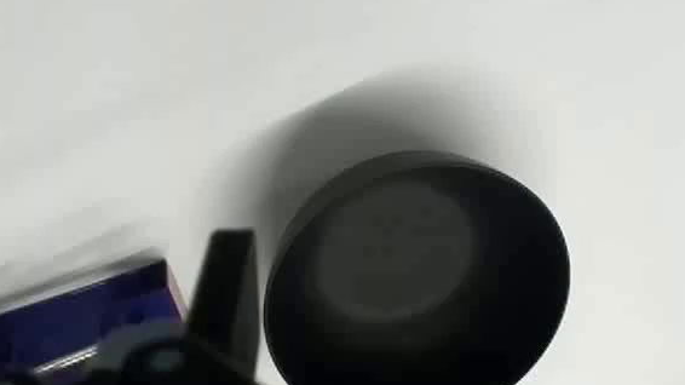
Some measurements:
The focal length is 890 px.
Give the depth of the spot at x=271, y=87 relative to the camera. Report lengths in centimetres. Roughly is fine. Leave out the unit.
Answer: 47
need distance the spot at x=188, y=121 to the spot at x=564, y=59
Report lengths in centimetres. Roughly is fine. Leave out the unit.
Answer: 21
the depth at the spot at x=406, y=160 (centimetres)? Roughly is fine. Leave out the unit.
Answer: 46
Give the depth of the spot at x=564, y=59 relative to the camera. Report lengths in centimetres. Roughly is fine. Leave out the unit.
Answer: 49
distance from camera to the spot at x=30, y=72 (centimetres)? Roughly is fine. Leave out the unit.
Answer: 44
From the viewpoint of this shot, is the spot at x=188, y=121 under 70 centimeters away?
Answer: yes
Camera distance of the spot at x=90, y=128 (centimetres)? Roughly is fine. Leave out the unit.
Answer: 46
